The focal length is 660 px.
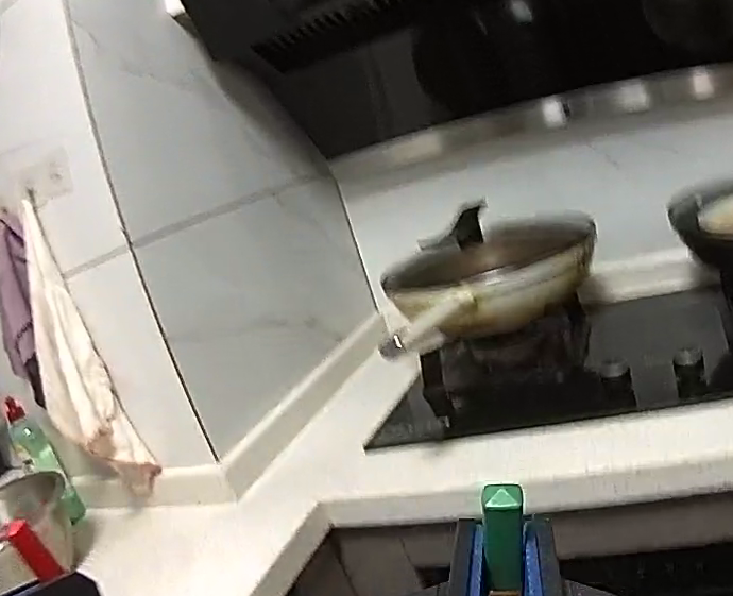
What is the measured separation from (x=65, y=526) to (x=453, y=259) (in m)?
0.66

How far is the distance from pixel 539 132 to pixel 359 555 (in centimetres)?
76.8

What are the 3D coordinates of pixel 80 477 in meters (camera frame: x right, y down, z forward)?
(-0.483, 0.273, 0.986)

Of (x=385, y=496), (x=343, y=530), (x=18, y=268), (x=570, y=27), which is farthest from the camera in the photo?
(x=570, y=27)

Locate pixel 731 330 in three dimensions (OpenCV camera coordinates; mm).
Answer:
(490, 36, 794)

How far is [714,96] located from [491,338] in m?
0.57

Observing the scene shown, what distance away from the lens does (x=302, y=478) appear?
84.8 cm

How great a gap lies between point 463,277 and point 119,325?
1.526 ft

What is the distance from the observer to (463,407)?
876 millimetres

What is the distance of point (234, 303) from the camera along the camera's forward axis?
3.128 feet

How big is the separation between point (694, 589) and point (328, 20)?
0.92 meters

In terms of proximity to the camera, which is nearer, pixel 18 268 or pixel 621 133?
pixel 18 268

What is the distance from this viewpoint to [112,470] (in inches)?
37.03

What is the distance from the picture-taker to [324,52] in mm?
1025

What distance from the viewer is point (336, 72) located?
3.489 ft

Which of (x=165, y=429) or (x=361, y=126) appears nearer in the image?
(x=165, y=429)

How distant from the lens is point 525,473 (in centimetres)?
67.7

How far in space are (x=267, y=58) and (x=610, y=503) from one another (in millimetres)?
829

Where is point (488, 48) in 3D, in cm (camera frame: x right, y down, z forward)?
(17.6, -39.8, 98.0)

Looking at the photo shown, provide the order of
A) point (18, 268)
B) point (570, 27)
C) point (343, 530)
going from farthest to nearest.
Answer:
point (570, 27), point (18, 268), point (343, 530)

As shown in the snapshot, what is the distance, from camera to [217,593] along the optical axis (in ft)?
2.13

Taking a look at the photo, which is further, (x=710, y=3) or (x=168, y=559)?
(x=710, y=3)

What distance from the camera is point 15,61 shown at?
78.3cm
